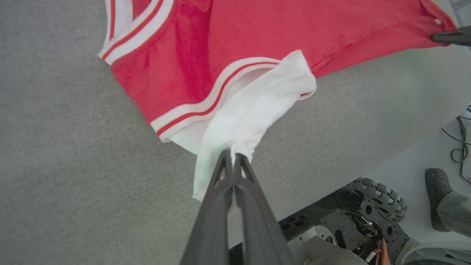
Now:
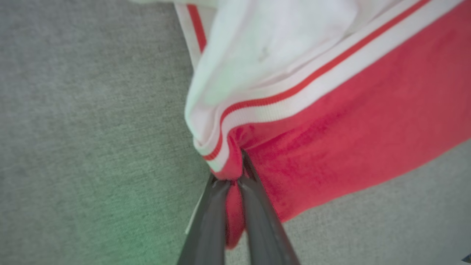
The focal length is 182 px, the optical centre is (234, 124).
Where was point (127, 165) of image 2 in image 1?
[77, 42]
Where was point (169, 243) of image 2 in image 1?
[102, 86]
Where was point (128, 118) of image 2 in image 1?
[79, 19]
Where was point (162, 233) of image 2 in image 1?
[97, 81]
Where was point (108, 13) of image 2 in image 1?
out of view
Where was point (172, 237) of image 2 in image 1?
[103, 83]
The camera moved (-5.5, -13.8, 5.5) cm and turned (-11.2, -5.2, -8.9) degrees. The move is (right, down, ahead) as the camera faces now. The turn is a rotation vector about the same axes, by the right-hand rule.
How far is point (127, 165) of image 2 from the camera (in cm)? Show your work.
In image 1: (77, 42)
Lens distortion: too large to triangulate
Depth by eye ≈ 8.8 cm
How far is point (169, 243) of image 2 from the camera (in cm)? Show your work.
In image 1: (102, 86)
Lens distortion: small
With the camera's turn undone = (102, 86) rotated by (11.2, 5.2, 8.9) degrees = (128, 31)
Shift in y = 31 − 243 = -212 px
Pixels from centre = 31 − 124 = -93 px
Depth = (focal length × move down − pixels from centre × move ahead) / shift = (182 × (-13.8) − (-93) × 5.5) / (-212) = (-2511.6 − (-511.5)) / (-212) = -2000.1 / (-212) = 9.4 cm
